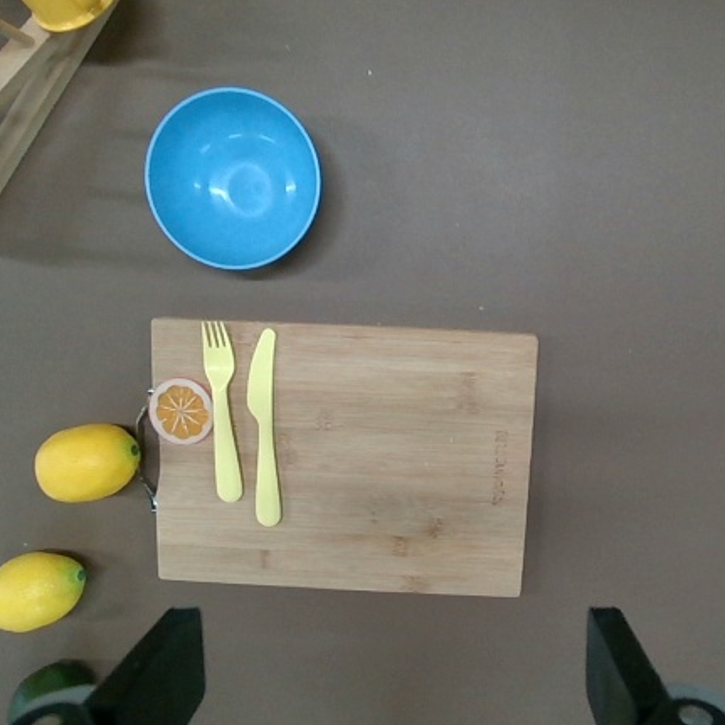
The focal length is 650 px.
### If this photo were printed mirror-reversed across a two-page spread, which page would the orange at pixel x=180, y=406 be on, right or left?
right

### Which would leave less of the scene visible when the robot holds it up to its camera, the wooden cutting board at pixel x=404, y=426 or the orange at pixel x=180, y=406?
the wooden cutting board

